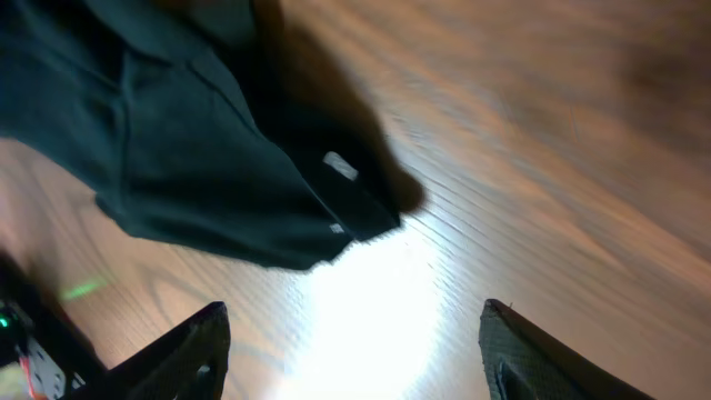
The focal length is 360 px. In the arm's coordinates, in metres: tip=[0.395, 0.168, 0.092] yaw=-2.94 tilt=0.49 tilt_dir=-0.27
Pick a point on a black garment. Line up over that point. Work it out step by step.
Black garment: at (213, 181)
Going straight down, the gripper lands at: (439, 227)
Error right in the image ≈ -0.131 m
Error up in the image ≈ 0.018 m
Image right, in the arm's axes = (cos(yaw), sin(yaw)) = (cos(-2.94), sin(-2.94)) = (-0.980, -0.200)
Image up, in the arm's axes = (-sin(yaw), cos(yaw)) = (0.200, -0.980)
Move = error right × image right + error up × image up = -0.131 × (-0.980, -0.200) + 0.018 × (0.200, -0.980) = (0.132, 0.009) m
Target = tip + move = (0.395, 0.168) + (0.132, 0.009) = (0.527, 0.177) m
Distance to move = √(0.132² + 0.009²) = 0.132 m
Already lined up (within 0.02 m)? 0.132 ≥ 0.02, so no
